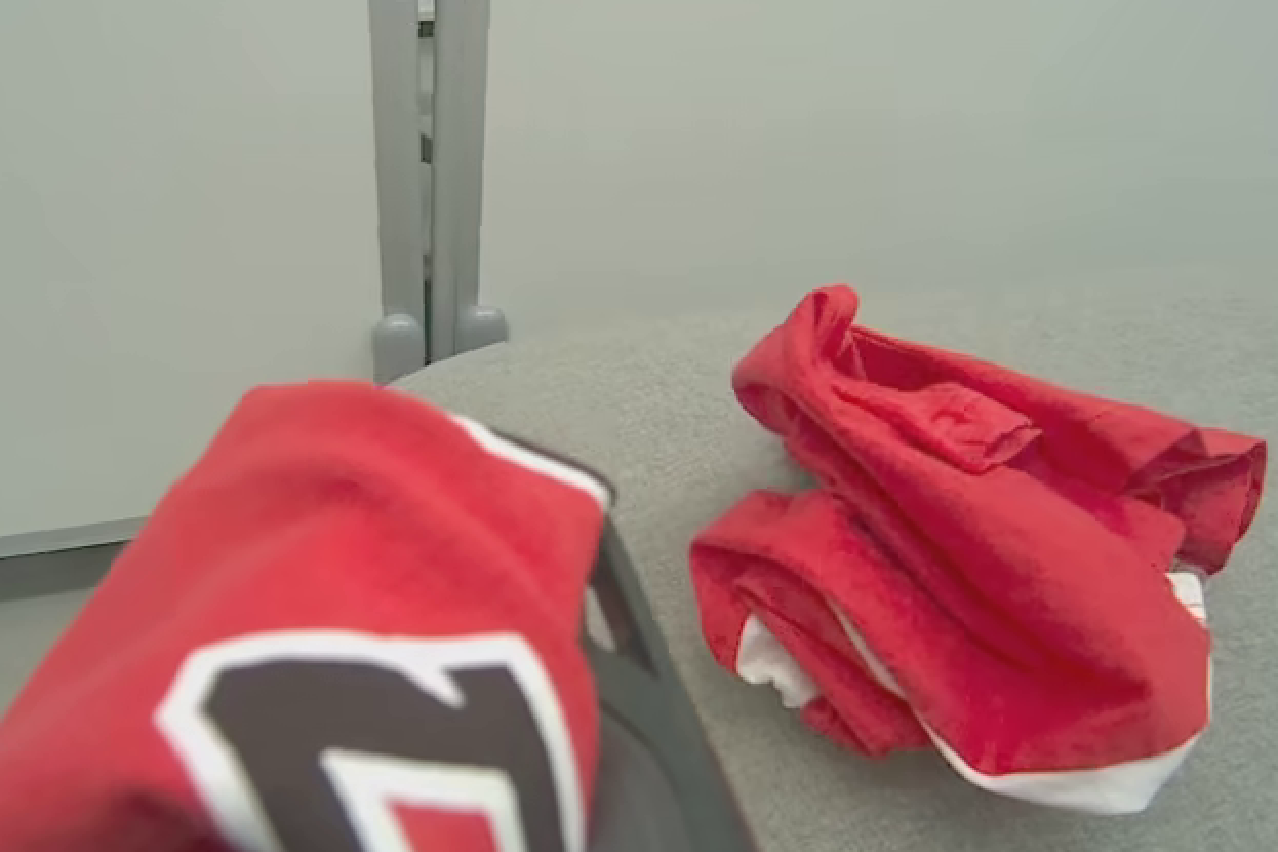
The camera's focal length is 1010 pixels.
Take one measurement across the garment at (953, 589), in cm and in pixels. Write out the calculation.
Physical span ≈ 11.2 cm
Edge pixels: (895, 749), (1031, 379)
Apparent span = √((1031 - 895)² + (749 - 379)²) = 394 px
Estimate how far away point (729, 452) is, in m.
0.410
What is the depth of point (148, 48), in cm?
63.3
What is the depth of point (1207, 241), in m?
0.973
